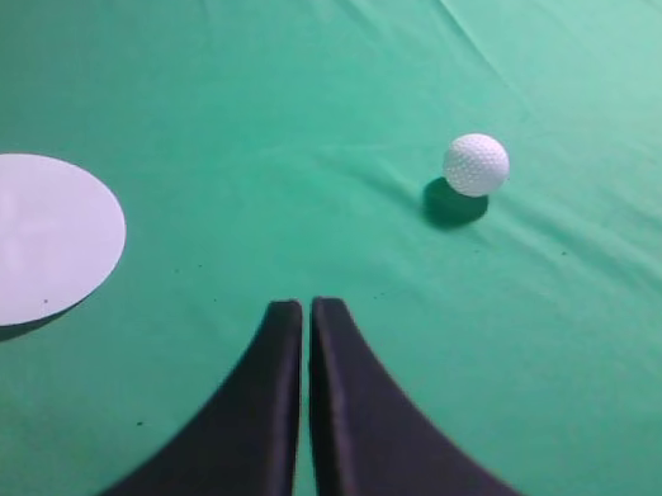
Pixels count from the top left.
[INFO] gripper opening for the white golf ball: 1.5 in
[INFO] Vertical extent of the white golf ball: 1.5 in
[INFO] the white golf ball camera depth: 14.8 in
